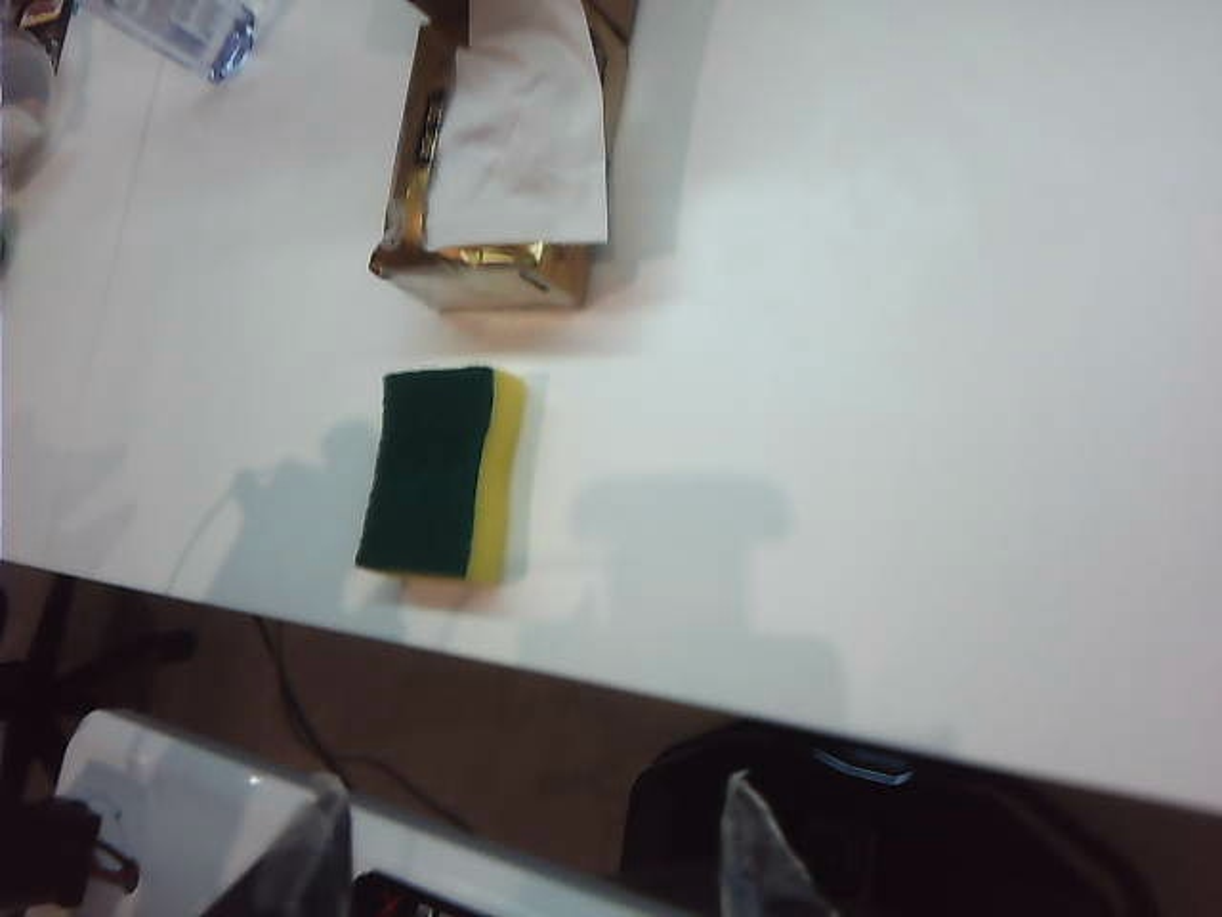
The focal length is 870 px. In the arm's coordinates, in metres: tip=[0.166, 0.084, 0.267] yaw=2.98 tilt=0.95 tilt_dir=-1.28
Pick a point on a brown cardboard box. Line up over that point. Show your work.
Brown cardboard box: pixel (541, 276)
Going straight down, the gripper lands at: (979, 736)
Error right in the image ≈ -0.161 m
Error up in the image ≈ 0.193 m
Image right, in the arm's axes = (cos(yaw), sin(yaw)) = (cos(2.98), sin(2.98)) = (-0.987, 0.161)
Image up, in the arm's axes = (-sin(yaw), cos(yaw)) = (-0.161, -0.987)
Move = error right × image right + error up × image up = -0.161 × (-0.987, 0.161) + 0.193 × (-0.161, -0.987) = (0.128, -0.216) m
Target = tip + move = (0.166, 0.084) + (0.128, -0.216) = (0.294, -0.132) m
Length of the move = √(0.128² + (-0.216)²) = 0.251 m
Already lined up (within 0.02 m)? 0.251 ≥ 0.02, so no
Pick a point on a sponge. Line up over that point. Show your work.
Sponge: pixel (451, 421)
Going straight down, the gripper lands at: (979, 736)
Error right in the image ≈ -0.221 m
Error up in the image ≈ 0.136 m
Image right, in the arm's axes = (cos(yaw), sin(yaw)) = (cos(2.98), sin(2.98)) = (-0.987, 0.161)
Image up, in the arm's axes = (-sin(yaw), cos(yaw)) = (-0.161, -0.987)
Move = error right × image right + error up × image up = -0.221 × (-0.987, 0.161) + 0.136 × (-0.161, -0.987) = (0.196, -0.170) m
Target = tip + move = (0.166, 0.084) + (0.196, -0.170) = (0.362, -0.086) m
Length of the move = √(0.196² + (-0.170)²) = 0.259 m
Already lined up (within 0.02 m)? 0.259 ≥ 0.02, so no
